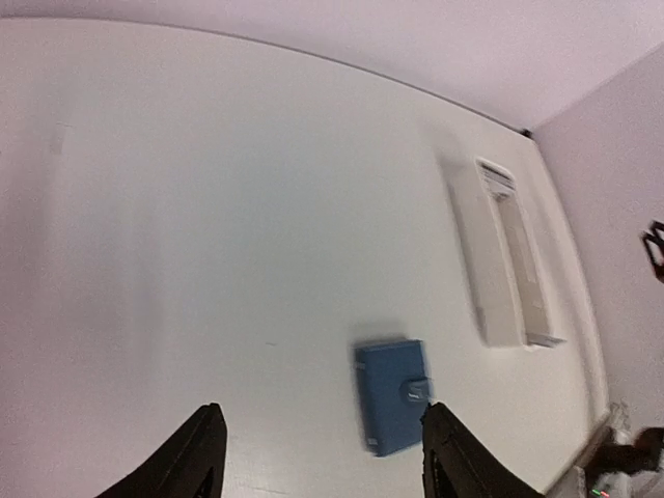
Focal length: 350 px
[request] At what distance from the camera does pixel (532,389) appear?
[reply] It's roughly 466 mm from the lens.
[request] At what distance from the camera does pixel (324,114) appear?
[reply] It's roughly 419 mm from the lens.
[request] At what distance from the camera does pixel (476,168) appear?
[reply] It's roughly 444 mm from the lens.
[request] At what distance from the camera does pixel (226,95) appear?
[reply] It's roughly 353 mm from the lens.
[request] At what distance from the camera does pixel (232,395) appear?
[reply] It's roughly 259 mm from the lens.
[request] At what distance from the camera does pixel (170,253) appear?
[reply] It's roughly 272 mm from the lens.
